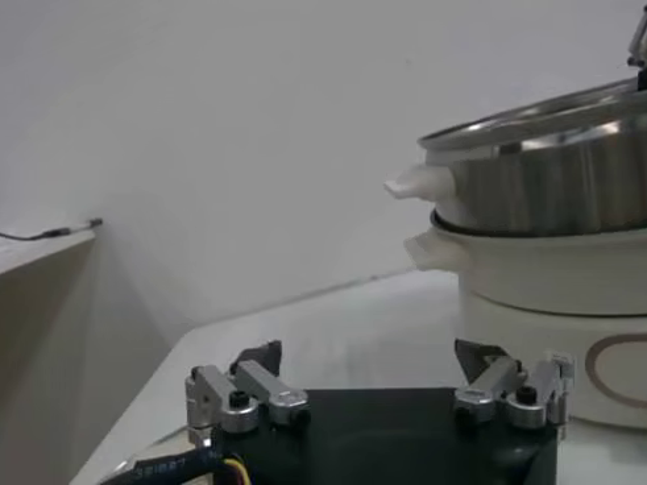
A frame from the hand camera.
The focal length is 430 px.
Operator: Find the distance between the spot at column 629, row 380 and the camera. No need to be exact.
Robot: 0.26 metres.
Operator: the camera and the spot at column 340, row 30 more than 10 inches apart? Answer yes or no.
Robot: yes
